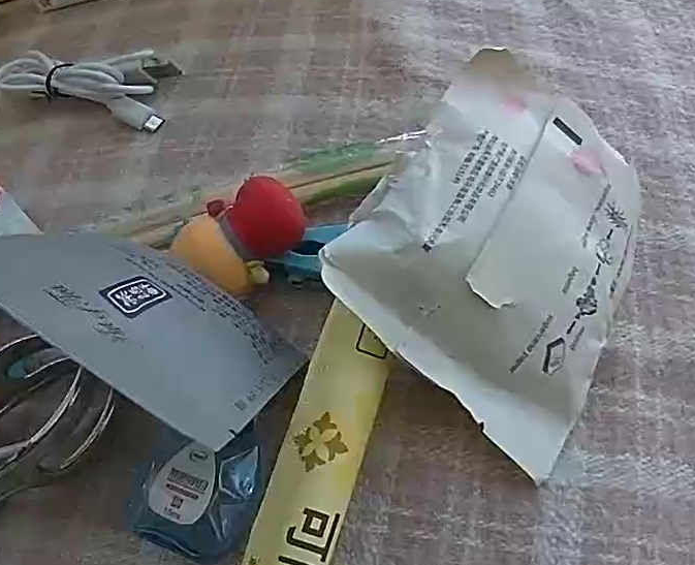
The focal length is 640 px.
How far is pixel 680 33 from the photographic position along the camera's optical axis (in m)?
0.24

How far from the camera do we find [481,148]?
155 mm

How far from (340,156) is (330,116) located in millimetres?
33

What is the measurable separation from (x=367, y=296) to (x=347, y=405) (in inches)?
0.97

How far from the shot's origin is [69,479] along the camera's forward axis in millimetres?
156

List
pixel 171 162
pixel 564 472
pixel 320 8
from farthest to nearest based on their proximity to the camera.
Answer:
pixel 320 8 > pixel 171 162 > pixel 564 472

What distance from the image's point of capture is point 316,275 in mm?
172

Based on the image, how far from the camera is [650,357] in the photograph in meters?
0.16

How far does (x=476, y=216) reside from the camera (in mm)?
145

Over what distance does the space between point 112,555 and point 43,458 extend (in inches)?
1.22

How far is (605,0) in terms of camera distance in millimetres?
253

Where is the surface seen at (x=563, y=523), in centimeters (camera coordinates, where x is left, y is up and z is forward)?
(-5.3, -5.5, 13.9)

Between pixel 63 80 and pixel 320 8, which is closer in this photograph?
pixel 63 80

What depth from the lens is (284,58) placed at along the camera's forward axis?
24.0cm

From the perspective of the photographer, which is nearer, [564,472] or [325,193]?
[564,472]

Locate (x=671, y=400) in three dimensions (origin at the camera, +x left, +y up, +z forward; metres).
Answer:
(-0.088, -0.027, 0.154)

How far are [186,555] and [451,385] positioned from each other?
7.5cm

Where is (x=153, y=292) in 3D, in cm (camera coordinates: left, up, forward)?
(4.3, -0.1, 13.7)

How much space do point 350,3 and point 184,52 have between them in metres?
0.07

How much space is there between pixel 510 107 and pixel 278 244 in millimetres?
72

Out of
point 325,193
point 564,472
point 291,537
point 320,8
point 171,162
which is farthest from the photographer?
point 320,8

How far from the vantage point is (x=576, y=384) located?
0.15 meters

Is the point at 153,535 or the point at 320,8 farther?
the point at 320,8
